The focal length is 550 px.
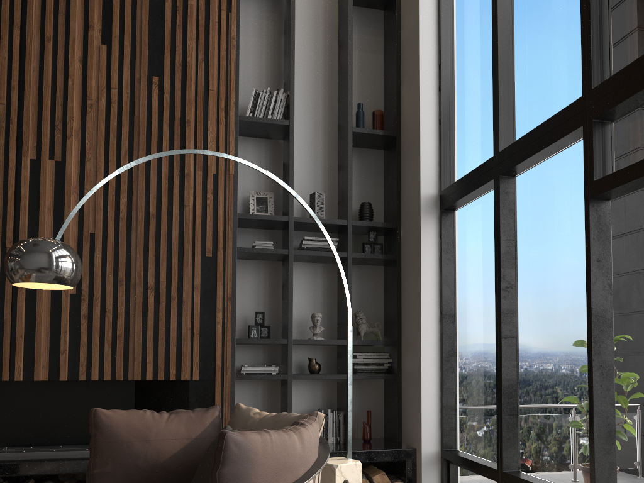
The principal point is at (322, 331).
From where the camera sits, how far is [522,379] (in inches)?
136

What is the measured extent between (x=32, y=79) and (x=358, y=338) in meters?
3.27

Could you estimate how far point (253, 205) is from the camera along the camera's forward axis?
191 inches

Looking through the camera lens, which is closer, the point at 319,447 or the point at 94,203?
the point at 319,447

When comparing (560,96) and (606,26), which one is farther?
(560,96)

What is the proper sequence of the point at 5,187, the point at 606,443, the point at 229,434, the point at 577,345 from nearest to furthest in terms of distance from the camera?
the point at 229,434 → the point at 606,443 → the point at 577,345 → the point at 5,187

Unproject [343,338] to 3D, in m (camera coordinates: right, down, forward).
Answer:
(0.19, 0.07, 4.76)

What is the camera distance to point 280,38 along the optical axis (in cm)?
499

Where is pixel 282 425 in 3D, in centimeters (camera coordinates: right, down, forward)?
(-21, 51, 297)

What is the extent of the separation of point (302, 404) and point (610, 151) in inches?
121

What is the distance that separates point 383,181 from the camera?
16.9ft

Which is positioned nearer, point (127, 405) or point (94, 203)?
point (94, 203)

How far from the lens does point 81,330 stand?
13.2ft

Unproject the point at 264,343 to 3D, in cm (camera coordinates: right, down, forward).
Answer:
(-47, 10, 449)

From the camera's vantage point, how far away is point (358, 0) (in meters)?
5.10

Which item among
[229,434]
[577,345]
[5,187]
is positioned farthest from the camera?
[5,187]

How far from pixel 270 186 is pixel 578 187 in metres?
2.71

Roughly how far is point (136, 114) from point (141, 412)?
7.81 feet

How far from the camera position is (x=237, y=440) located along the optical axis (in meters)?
2.13

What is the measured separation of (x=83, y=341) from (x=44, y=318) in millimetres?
315

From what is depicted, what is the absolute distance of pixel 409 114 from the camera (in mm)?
4670

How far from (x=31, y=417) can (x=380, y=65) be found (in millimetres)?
4366

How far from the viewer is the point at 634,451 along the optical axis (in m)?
5.50
